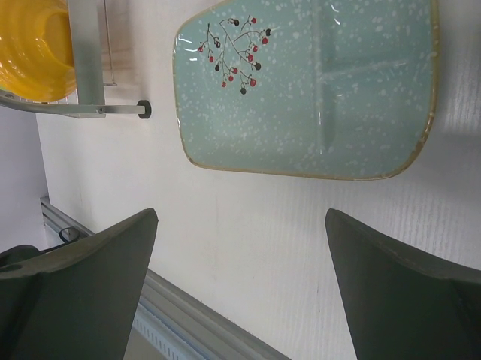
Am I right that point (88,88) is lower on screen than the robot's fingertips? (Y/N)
N.
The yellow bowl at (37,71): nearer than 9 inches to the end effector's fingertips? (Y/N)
N.
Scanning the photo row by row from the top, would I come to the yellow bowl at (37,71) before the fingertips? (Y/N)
Y.
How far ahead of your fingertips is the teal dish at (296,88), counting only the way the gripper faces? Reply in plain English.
Roughly 4.5 inches.
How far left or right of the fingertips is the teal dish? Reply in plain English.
Just about 1.7 inches to the right.
